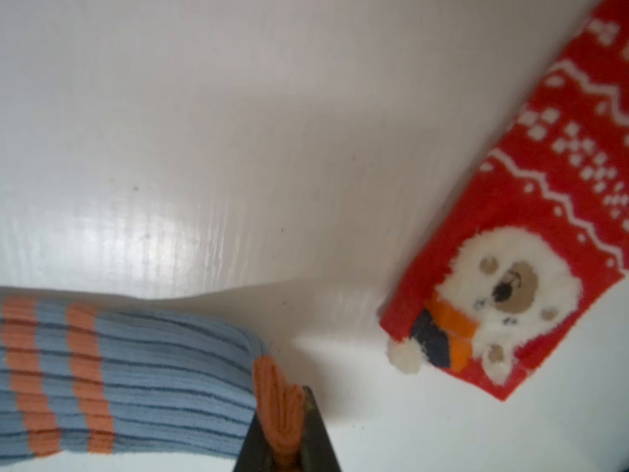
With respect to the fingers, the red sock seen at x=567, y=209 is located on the right.
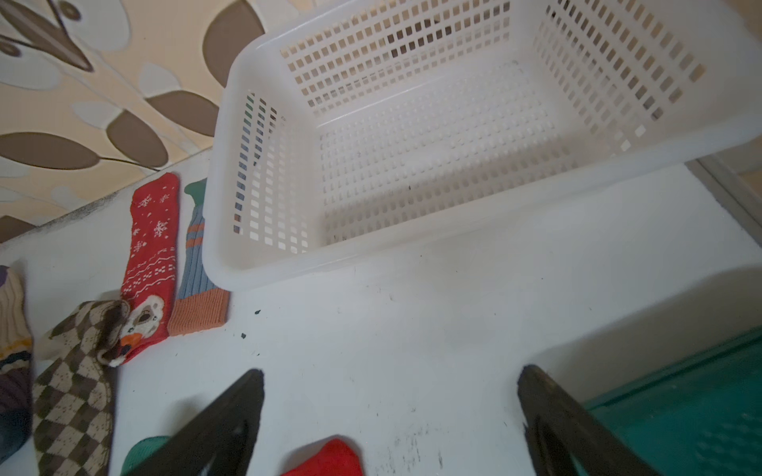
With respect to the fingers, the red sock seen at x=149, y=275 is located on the left.
